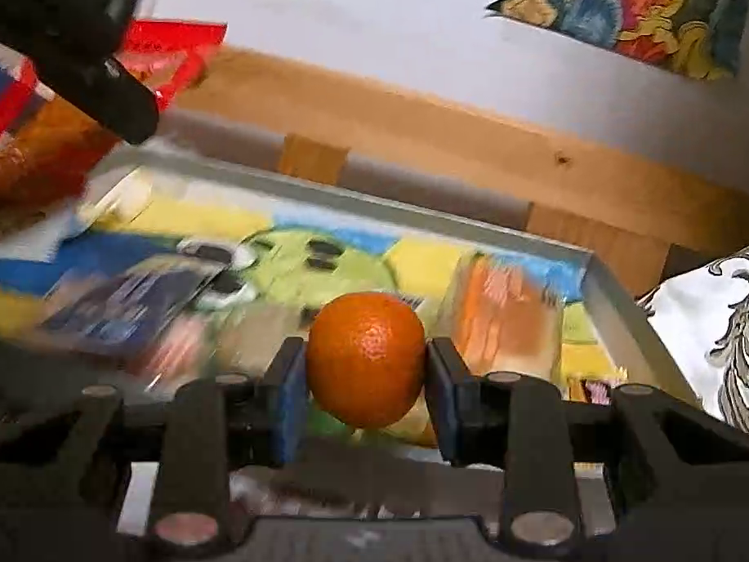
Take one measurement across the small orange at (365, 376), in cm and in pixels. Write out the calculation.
Physical size ≈ 3.2 cm
Edge pixels: (365, 292), (365, 428)
Size in the image = 428 − 292 = 136 px
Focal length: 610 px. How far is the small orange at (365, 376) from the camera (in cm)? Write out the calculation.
Depth = focal length × physical size / size in the image = 610 × 3.2 / 136 = 14.4 cm
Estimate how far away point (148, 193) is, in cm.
41.8
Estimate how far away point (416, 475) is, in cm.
18.5
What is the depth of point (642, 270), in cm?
43.2
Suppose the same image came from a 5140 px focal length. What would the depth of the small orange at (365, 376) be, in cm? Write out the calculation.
Depth = focal length × physical size / size in the image = 5140 × 3.2 / 136 = 120.9 cm
